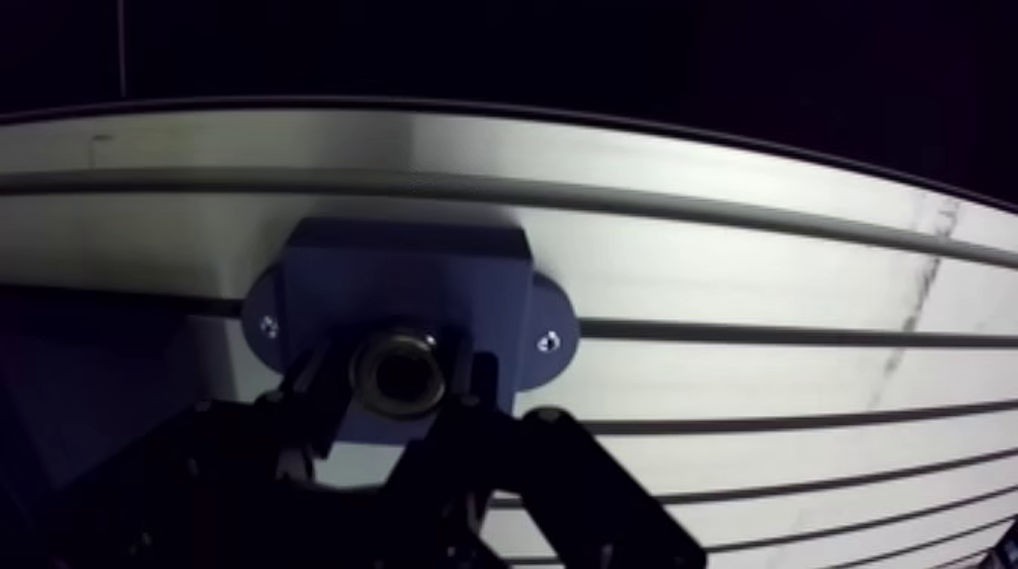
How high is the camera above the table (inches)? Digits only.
7.0
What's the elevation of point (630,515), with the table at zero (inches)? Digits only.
4.5
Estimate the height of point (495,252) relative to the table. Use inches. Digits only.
0.8
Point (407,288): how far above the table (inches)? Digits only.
1.0
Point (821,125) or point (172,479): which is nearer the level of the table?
point (821,125)
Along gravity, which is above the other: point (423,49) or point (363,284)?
point (363,284)
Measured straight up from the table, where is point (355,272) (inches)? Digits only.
1.0
